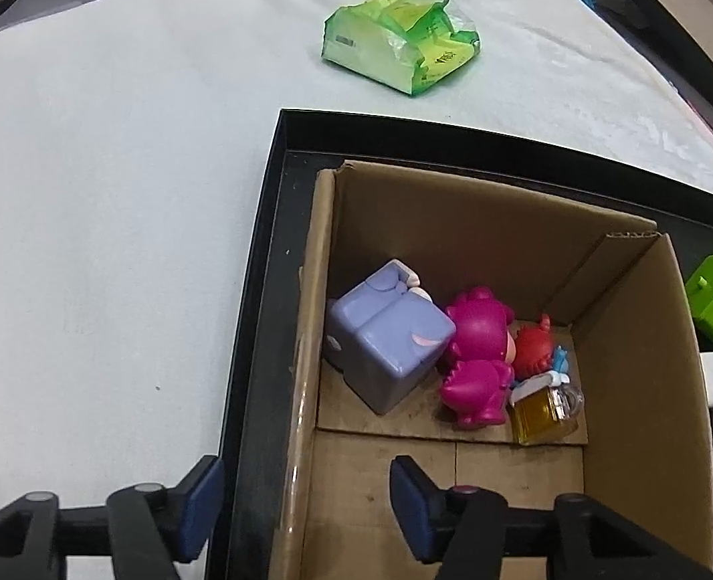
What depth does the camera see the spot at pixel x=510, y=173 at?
About 32.7 centimetres

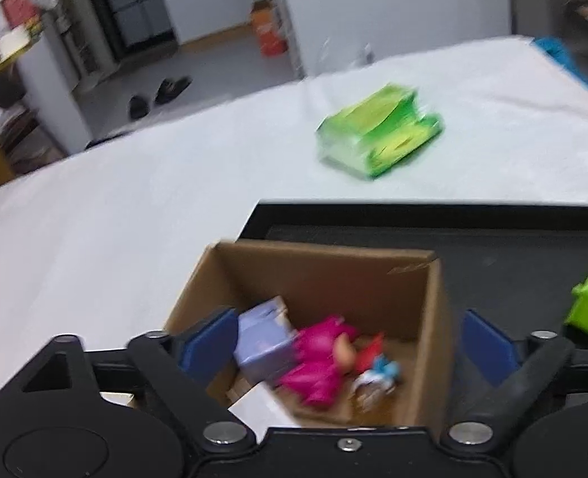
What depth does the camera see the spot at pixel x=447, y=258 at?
About 33.9 centimetres

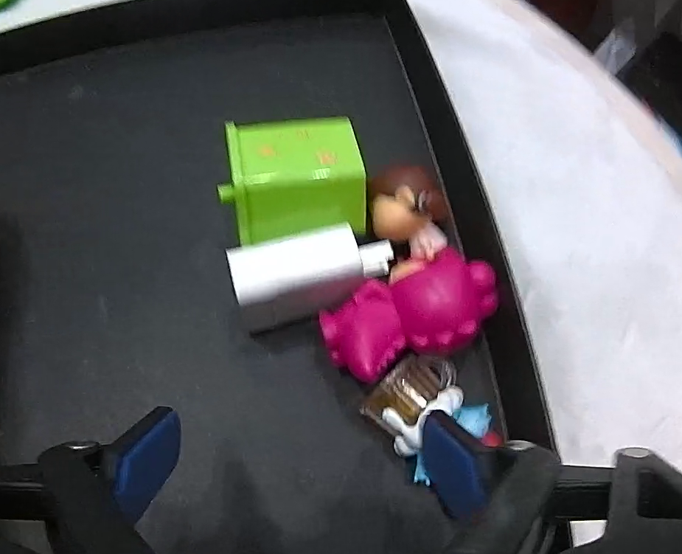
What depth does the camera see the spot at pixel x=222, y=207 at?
About 24.1 centimetres

